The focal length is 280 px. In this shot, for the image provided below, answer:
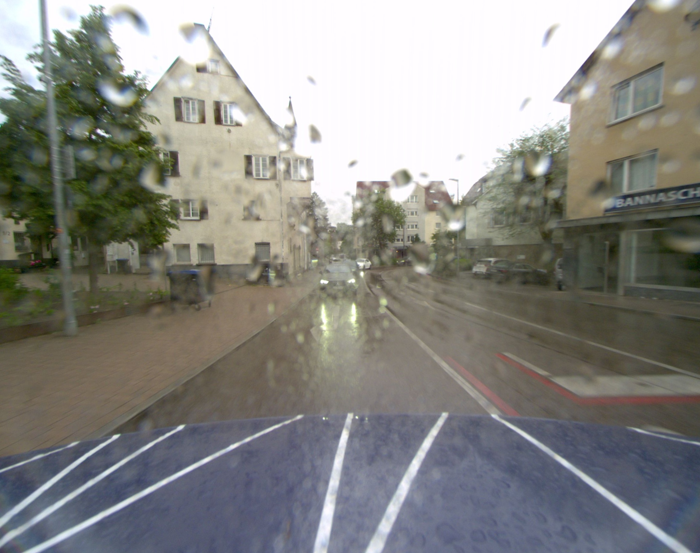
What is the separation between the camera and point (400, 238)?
57758 millimetres

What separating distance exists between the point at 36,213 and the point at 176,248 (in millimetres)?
11119

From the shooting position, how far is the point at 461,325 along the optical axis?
7.39 m

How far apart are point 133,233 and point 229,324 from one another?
15.2 ft

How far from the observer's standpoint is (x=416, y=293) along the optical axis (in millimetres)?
14622

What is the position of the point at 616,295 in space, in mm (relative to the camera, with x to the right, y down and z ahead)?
(11156, 767, 11670)

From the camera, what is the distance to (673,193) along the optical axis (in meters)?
8.71

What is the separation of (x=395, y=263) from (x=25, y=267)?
44.5 meters

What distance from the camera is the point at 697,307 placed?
8.60m

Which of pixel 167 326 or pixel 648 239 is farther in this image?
pixel 648 239

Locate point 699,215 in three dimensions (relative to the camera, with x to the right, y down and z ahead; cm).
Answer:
(1020, -178, 810)

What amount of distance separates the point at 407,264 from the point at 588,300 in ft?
125

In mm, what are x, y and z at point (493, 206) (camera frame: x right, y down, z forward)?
(12873, -6282, 24942)

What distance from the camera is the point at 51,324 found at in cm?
611

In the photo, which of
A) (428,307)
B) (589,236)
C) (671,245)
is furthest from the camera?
(671,245)

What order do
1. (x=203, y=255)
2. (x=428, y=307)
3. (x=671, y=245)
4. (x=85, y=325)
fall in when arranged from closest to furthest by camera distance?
1. (x=85, y=325)
2. (x=428, y=307)
3. (x=671, y=245)
4. (x=203, y=255)

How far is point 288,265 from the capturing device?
1887cm

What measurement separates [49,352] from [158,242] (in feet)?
16.3

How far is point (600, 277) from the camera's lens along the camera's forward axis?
12349 millimetres

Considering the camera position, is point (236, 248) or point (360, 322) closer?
point (360, 322)

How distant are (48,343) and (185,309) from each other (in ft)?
10.9

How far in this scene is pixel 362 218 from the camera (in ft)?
167
